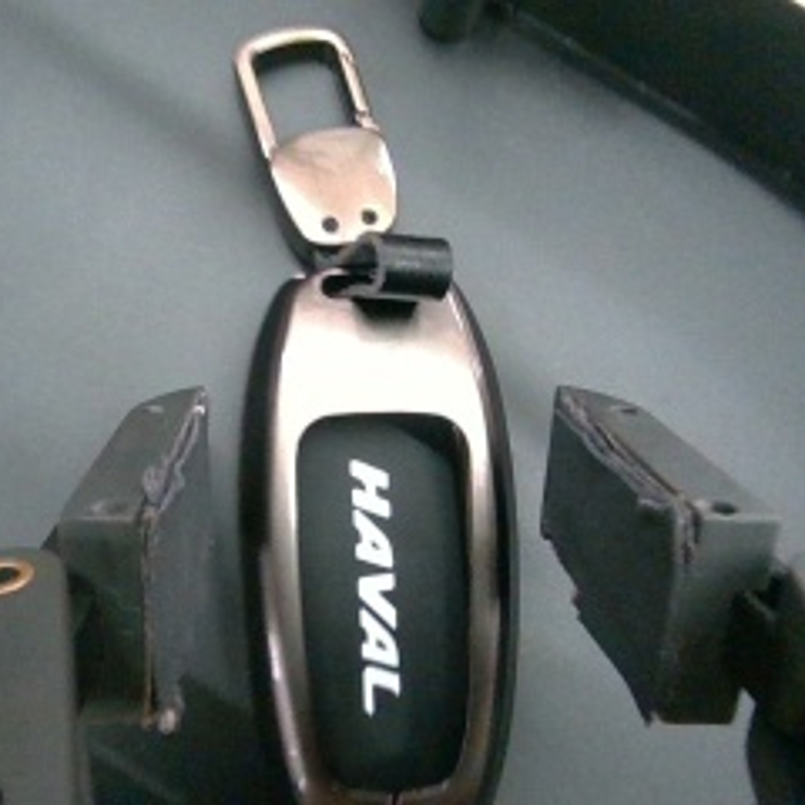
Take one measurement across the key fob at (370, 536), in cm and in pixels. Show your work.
True span ≈ 3.3 cm
Edge pixels: (253, 536), (511, 536)
Span in pixels = 511 - 253 = 258 px
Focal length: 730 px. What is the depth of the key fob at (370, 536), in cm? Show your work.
Distance = focal length * true span / span in pixels = 730 * 3.3 / 258 = 9.3 cm
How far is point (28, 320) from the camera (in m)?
0.12
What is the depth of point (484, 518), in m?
0.09
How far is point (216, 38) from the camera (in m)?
0.14
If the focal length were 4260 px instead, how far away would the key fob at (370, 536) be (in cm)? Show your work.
Distance = focal length * true span / span in pixels = 4260 * 3.3 / 258 = 54.5 cm
